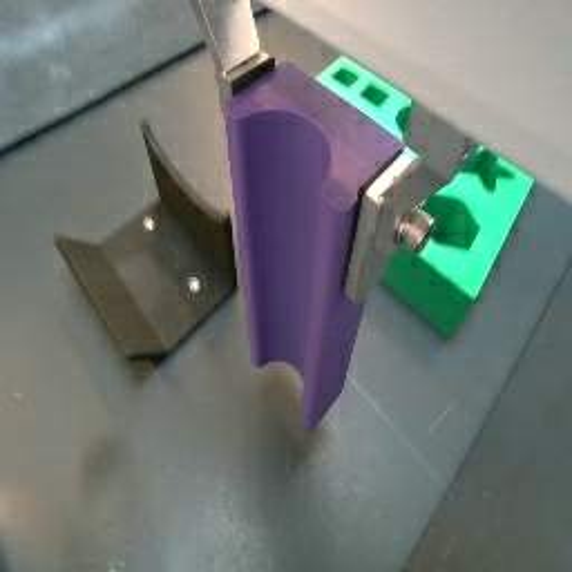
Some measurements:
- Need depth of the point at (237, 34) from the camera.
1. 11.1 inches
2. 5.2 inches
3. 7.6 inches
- 2
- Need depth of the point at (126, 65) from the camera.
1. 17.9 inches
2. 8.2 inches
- 1
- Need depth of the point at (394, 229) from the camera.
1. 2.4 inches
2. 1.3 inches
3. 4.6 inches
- 3
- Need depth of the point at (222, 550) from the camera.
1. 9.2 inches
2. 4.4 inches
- 1
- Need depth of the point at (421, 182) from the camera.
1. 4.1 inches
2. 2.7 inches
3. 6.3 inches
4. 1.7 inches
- 1
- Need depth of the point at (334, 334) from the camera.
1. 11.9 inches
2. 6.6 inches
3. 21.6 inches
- 2
